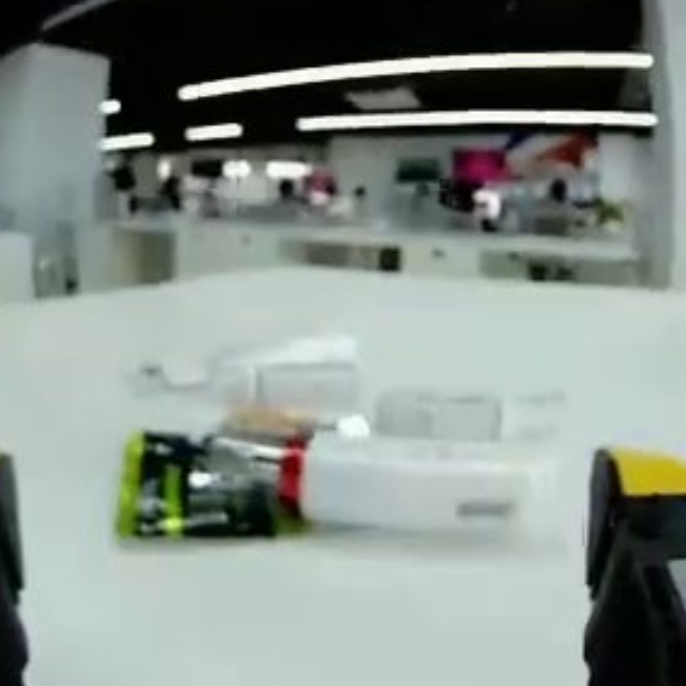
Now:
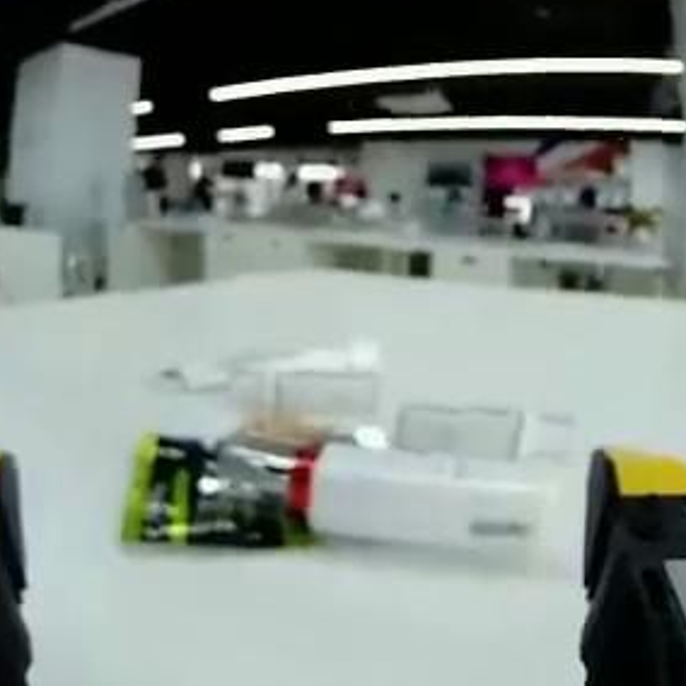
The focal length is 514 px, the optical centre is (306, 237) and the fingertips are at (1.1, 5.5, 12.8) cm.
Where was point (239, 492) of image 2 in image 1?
[230, 485]
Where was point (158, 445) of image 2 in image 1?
[145, 441]
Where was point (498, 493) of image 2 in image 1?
[484, 476]
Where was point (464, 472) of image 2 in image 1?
[449, 456]
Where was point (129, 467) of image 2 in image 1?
[119, 463]
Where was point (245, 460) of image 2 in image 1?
[234, 452]
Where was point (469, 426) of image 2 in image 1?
[449, 412]
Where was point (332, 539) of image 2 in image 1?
[323, 526]
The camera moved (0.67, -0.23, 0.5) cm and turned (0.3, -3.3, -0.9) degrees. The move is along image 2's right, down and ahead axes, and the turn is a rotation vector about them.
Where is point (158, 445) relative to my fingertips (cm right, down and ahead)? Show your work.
Match in image 1: (145, 441)
Lens distortion: too large to triangulate
Depth ≈ 30.3 cm
Right of the camera ≈ -9.6 cm
Down from the camera ≈ 13.5 cm
From the fingertips = (right, down, depth) − fingertips = (-9.6, 13.5, 30.3) − (1.1, 5.5, 12.8) = (-10.7, 8.0, 17.5) cm
Is that point where the fingertips would close? no
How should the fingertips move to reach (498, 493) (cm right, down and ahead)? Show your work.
Match in image 1: (484, 476)
Lens distortion: too large to triangulate
Depth ≈ 20.2 cm
Right of the camera ≈ 8.8 cm
Down from the camera ≈ 11.7 cm
From the fingertips = (right, down, depth) − fingertips = (8.8, 11.7, 20.2) − (1.1, 5.5, 12.8) = (7.7, 6.2, 7.4) cm
Is that point where the fingertips would close? no
